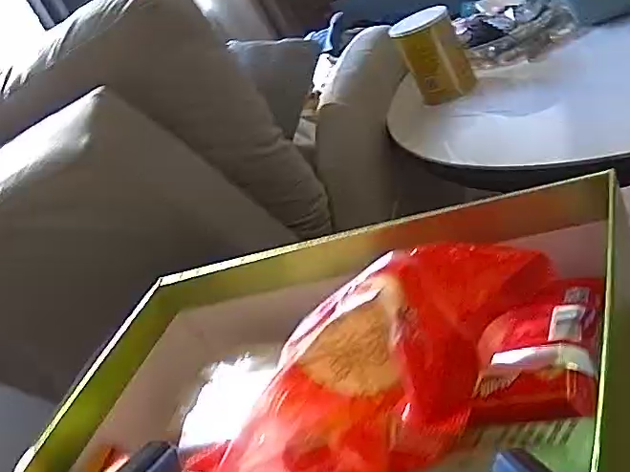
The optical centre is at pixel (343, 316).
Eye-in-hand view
Question: What is the camera-relative position of the yellow canister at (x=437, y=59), in cm, with the axes x right, y down, z forward?
Answer: 13.5, -30.6, 91.0

